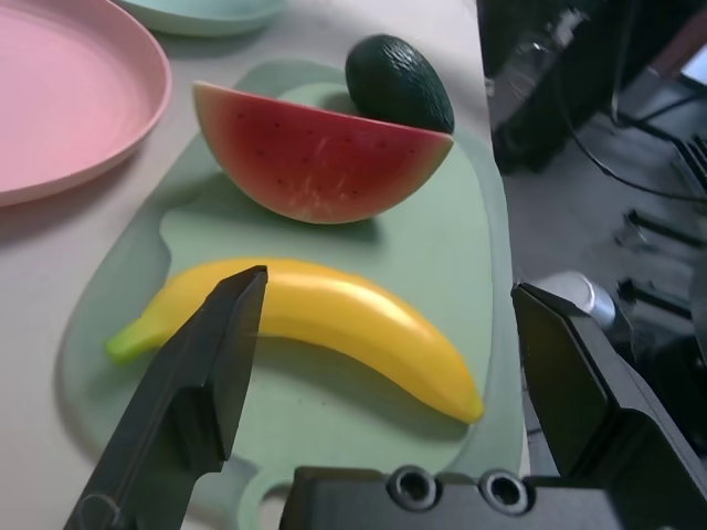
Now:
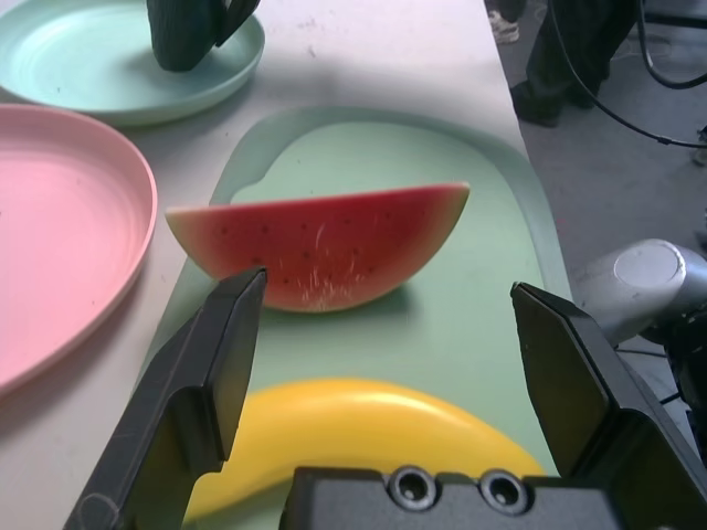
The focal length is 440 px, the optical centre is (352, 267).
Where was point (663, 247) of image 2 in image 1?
[579, 278]
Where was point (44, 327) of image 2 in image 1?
[33, 169]
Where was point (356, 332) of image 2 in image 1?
[323, 252]
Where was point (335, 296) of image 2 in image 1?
[318, 209]
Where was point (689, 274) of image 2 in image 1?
[596, 305]
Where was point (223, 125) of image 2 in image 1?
[235, 54]
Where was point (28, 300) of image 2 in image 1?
[19, 142]
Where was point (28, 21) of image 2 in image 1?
out of view
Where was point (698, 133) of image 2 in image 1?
[624, 216]
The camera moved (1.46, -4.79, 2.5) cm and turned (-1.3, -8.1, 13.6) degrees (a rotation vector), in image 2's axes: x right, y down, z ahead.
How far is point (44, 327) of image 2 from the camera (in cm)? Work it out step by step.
Same point in image 1: (33, 169)
Lens distortion: small
With the camera's turn undone = (33, 169) rotated by (1.3, 8.1, -13.6) degrees = (105, 232)
Shift in y = 232 - 327 = -95 px
Pixels from centre = 232 - 267 = -35 px
Depth = (focal length * move down - pixels from centre * move ahead) / shift = (440 * (-4.79) - (-35) * 2.5) / (-95) = (-2107.6 - (-87.5)) / (-95) = -2020.1 / (-95) = 21.3 cm
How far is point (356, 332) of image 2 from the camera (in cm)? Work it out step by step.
Same point in image 1: (323, 252)
Lens distortion: small
With the camera's turn undone = (323, 252) rotated by (1.3, 8.1, -13.6) degrees = (381, 242)
Shift in y = 242 - 332 = -90 px
Pixels from centre = 242 - 267 = -25 px
Depth = (focal length * move down - pixels from centre * move ahead) / shift = (440 * (-4.79) - (-25) * 2.5) / (-90) = (-2107.6 - (-62.5)) / (-90) = -2045.1 / (-90) = 22.7 cm
